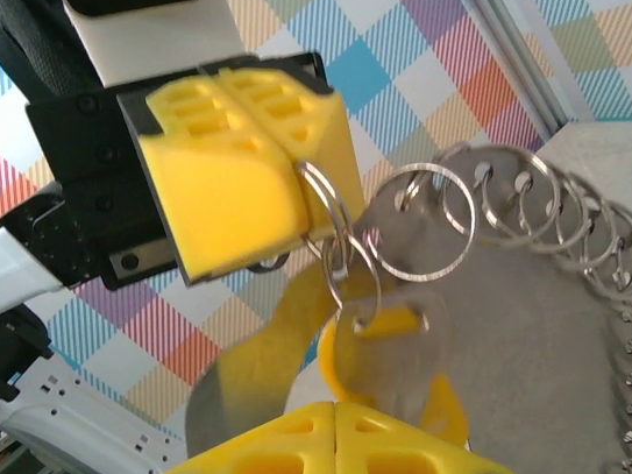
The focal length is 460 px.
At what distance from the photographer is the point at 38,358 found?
426 mm

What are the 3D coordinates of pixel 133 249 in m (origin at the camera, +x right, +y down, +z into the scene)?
(-0.067, 0.005, 0.168)

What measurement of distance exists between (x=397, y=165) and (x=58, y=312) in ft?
1.984

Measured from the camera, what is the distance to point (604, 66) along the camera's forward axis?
26.66 inches

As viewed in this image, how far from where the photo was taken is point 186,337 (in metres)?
0.777

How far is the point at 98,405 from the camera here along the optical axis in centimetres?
44.4

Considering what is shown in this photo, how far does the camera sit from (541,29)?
0.729 metres

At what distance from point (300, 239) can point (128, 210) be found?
8.6 cm

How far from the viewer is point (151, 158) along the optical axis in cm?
10.0

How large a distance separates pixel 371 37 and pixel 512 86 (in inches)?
11.06

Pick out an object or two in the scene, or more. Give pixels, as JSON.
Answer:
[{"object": "tiny yellow key", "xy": [393, 319]}]

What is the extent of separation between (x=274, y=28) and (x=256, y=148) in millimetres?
681

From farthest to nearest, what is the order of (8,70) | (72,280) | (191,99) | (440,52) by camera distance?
(440,52) > (72,280) > (8,70) > (191,99)

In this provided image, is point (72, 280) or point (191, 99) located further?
point (72, 280)

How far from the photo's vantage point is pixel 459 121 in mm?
814

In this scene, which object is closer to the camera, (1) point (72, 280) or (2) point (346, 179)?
(2) point (346, 179)

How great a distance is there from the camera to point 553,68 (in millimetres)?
767

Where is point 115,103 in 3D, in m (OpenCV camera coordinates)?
(-0.064, -0.042, 0.148)
